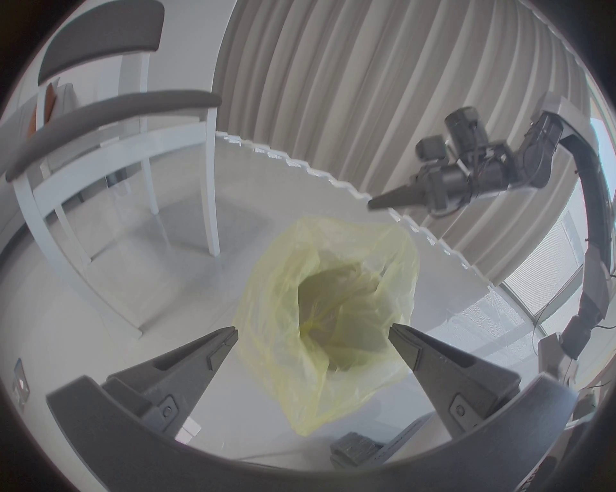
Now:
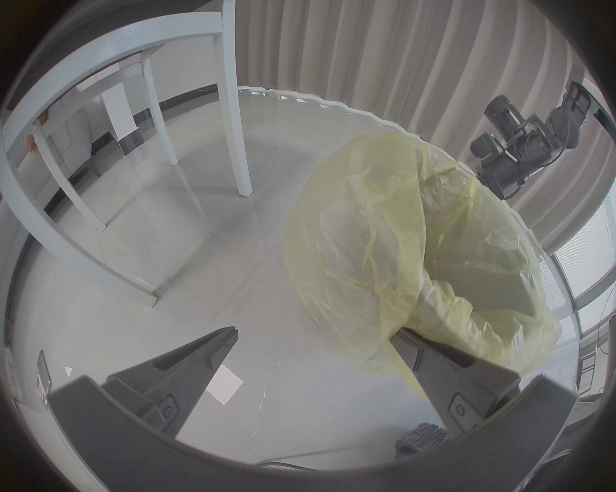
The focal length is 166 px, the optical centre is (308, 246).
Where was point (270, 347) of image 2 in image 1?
[230, 373]
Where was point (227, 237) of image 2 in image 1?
[199, 289]
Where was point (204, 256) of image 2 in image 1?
[180, 303]
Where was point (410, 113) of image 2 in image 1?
[362, 173]
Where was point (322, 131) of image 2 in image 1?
[283, 194]
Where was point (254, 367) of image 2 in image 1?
[218, 387]
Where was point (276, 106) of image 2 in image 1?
[249, 161]
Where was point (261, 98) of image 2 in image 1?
[237, 149]
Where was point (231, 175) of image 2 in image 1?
[203, 234]
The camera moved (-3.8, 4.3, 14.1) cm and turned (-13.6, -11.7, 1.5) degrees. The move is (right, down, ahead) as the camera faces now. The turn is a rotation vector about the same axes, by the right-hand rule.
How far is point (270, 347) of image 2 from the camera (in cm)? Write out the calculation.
In image 1: (230, 373)
Lens distortion: too large to triangulate
Depth by eye: about 25.1 cm
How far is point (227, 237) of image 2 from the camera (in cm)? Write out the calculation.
In image 1: (199, 289)
Lens distortion: too large to triangulate
Depth by eye: about 35.2 cm
